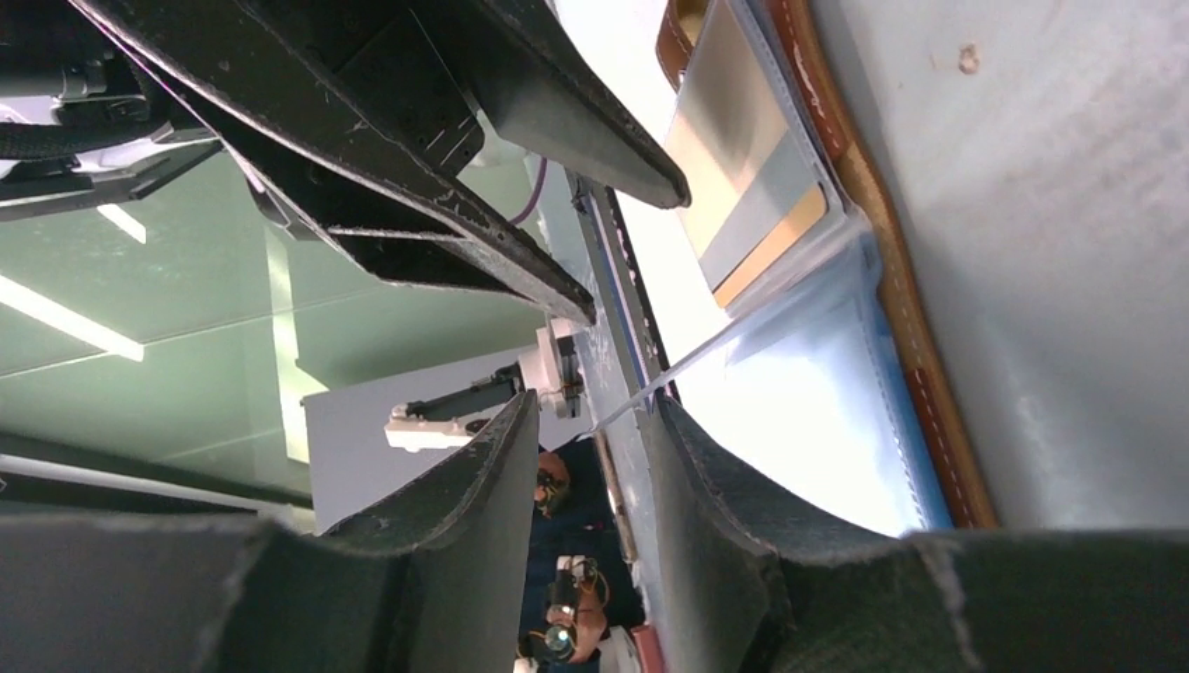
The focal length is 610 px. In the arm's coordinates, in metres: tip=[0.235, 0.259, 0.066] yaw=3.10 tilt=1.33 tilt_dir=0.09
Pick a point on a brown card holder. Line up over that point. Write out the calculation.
Brown card holder: pixel (963, 487)
Spot straight below the gripper: (811, 355)
Gap right in the picture ≈ 0.046 m
Gap up in the picture ≈ 0.033 m (measured parallel to the ground, though from here the point appears below the landing spot)
Picture right, in the arm's axes = (cos(yaw), sin(yaw)) = (cos(3.10), sin(3.10)) = (-0.999, 0.042)
Picture up, in the arm's axes = (-sin(yaw), cos(yaw)) = (-0.042, -0.999)
Move = gap right × picture right + gap up × picture up = 0.046 × (-0.999, 0.042) + 0.033 × (-0.042, -0.999) = (-0.047, -0.031) m
Goal = tip + move = (0.235, 0.259) + (-0.047, -0.031) = (0.188, 0.228) m
Distance to move = √((-0.047)² + (-0.031)²) = 0.056 m
Lined up before the move (within 0.02 m)? 0.056 ≥ 0.02, so no
